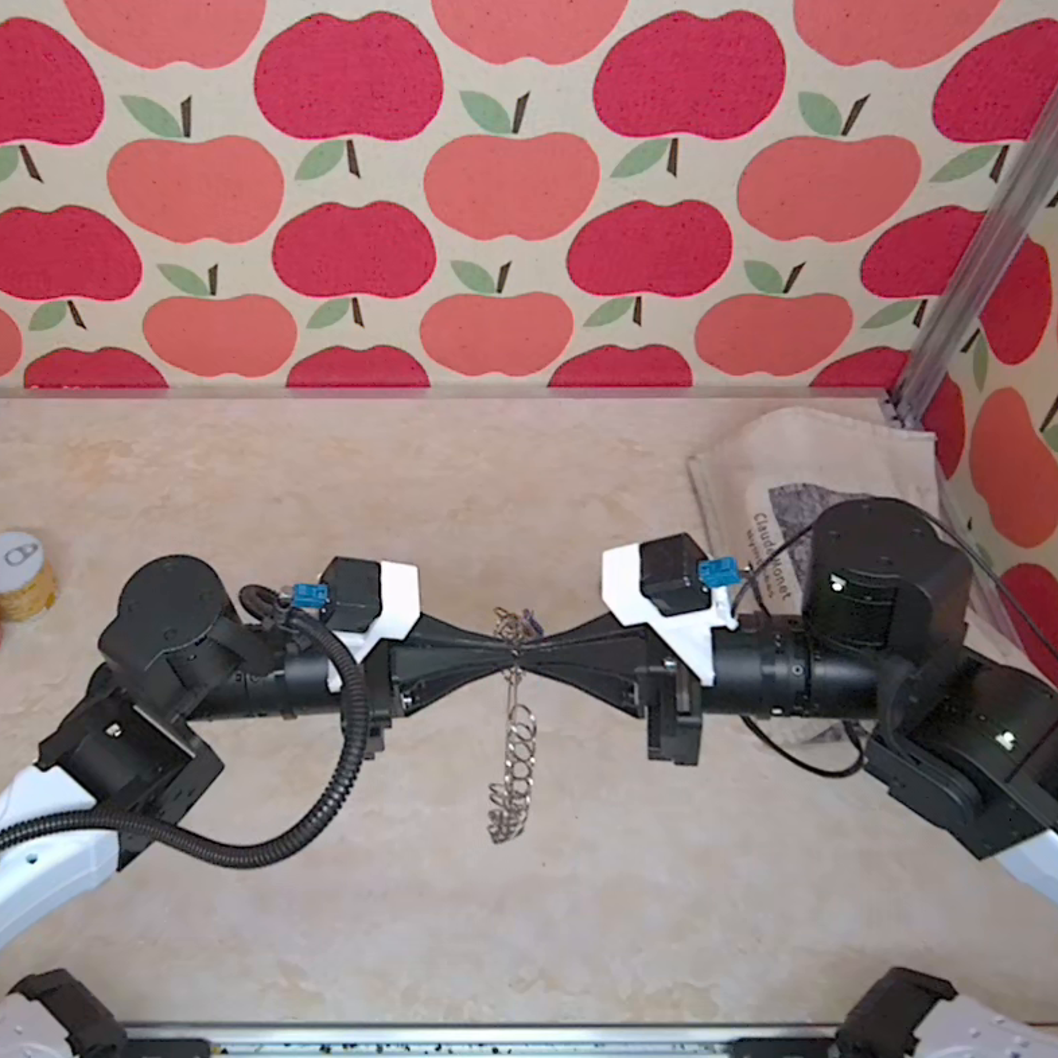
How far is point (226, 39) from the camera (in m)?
0.953
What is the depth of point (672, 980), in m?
0.804
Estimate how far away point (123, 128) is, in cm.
101.8
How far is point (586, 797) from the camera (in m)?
0.908
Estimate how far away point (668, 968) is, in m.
0.813
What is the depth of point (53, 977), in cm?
68.6
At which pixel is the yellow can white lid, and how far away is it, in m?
(12, 567), 1.012 m
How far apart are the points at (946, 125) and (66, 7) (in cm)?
88.1
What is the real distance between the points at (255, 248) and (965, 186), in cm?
77.3
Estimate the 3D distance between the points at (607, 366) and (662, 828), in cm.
58.5
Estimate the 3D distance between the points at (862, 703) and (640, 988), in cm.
41.2
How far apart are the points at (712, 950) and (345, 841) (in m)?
0.321
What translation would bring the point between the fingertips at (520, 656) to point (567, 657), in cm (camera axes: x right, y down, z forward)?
2.3, -0.4, -2.5
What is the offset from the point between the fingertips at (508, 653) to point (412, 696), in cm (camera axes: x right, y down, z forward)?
-5.7, 2.8, 0.8
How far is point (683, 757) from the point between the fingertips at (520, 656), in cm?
10.6
